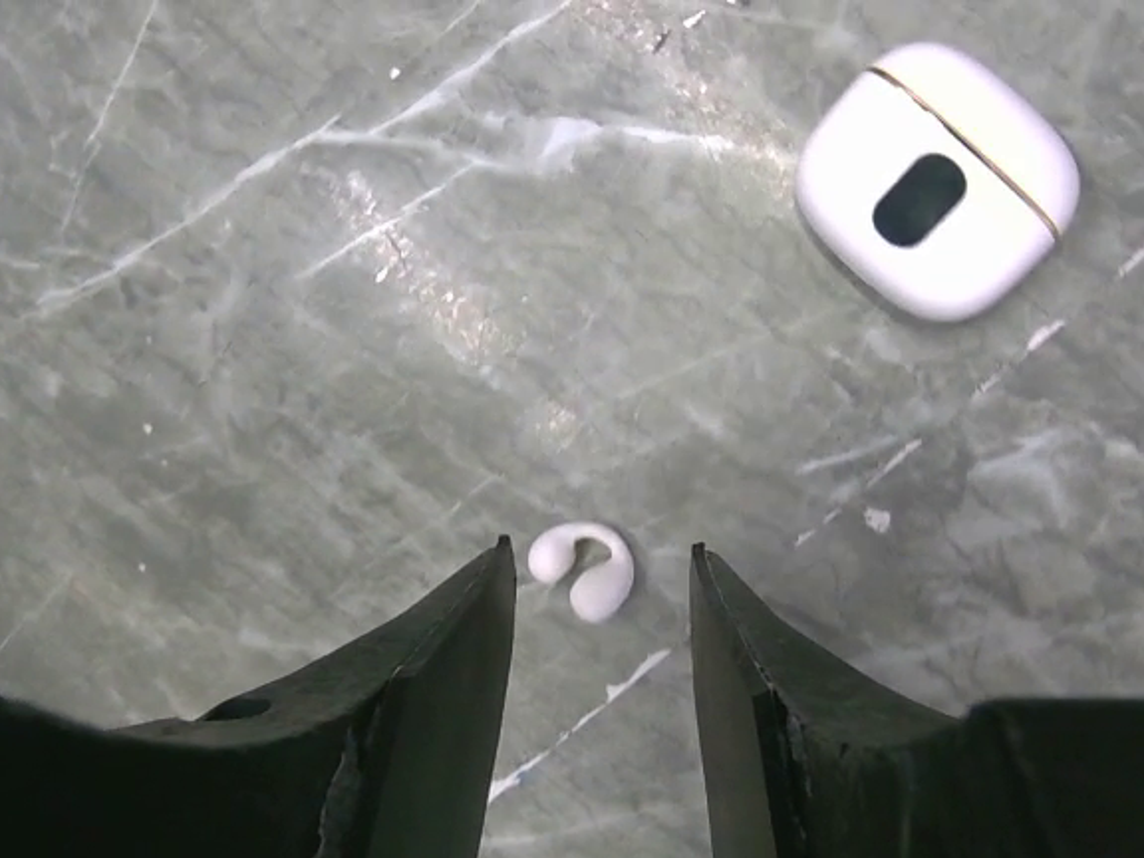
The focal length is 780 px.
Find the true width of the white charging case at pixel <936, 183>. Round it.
5 centimeters
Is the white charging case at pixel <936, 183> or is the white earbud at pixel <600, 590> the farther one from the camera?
the white earbud
